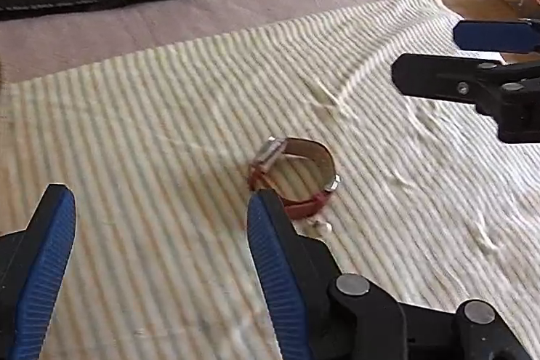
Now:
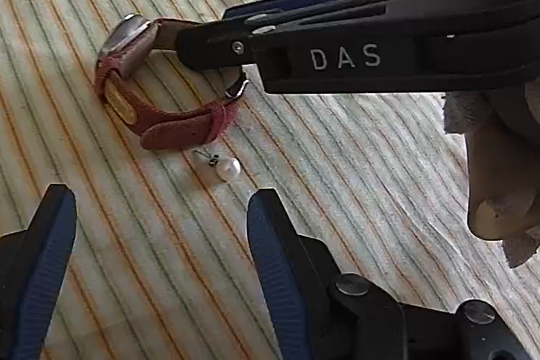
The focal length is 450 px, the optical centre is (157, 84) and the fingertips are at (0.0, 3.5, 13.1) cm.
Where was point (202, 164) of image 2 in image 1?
[309, 225]
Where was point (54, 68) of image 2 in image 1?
[220, 164]
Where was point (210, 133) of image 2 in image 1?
[315, 211]
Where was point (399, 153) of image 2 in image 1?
[428, 224]
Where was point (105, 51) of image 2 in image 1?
[257, 160]
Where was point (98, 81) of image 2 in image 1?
[250, 177]
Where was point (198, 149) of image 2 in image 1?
[307, 218]
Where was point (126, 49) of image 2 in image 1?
[268, 159]
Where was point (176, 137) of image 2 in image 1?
[298, 210]
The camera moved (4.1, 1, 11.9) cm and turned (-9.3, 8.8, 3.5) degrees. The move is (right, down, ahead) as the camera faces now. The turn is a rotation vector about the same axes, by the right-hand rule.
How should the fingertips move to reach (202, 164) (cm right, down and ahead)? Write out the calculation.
In image 1: (309, 225)
Lens distortion: too large to triangulate
Depth by eye ≈ 16.8 cm
Right of the camera = (x - centre x) · depth / focal length = (202 - 157) · 16.8 / 450 = 1.7 cm
Down from the camera = (y - centre y) · depth / focal length = (164 - 84) · 16.8 / 450 = 3.0 cm
From the fingertips = (right, down, depth) - fingertips = (1.7, 3.0, 16.8) - (0.0, 3.5, 13.1) = (1.7, -0.5, 3.7) cm
Is that point where the fingertips would close? no
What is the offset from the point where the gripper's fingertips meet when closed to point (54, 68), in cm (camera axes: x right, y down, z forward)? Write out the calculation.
In image 1: (220, 164)
Lens distortion: small
With the camera's turn undone = (220, 164) rotated by (9.3, -8.8, -3.5) degrees = (152, 88)
Shift in x = 152 - 54 = 98 px
Pixels from centre = 152 - 157 = -5 px
Depth = (focal length · move right - pixels from centre · move ahead) / shift = (450 · 4.1 - (-5) · 11.9) / 98 = (1845 - (-59.5)) / 98 = 1904.5 / 98 = 19.4 cm
Right of the camera ≈ -4.6 cm
Down from the camera ≈ -0.7 cm
From the fingertips = (right, down, depth) - fingertips = (-4.6, -0.7, 19.4) - (0.0, 3.5, 13.1) = (-4.6, -4.2, 6.3) cm
Is that point where the fingertips would close? no
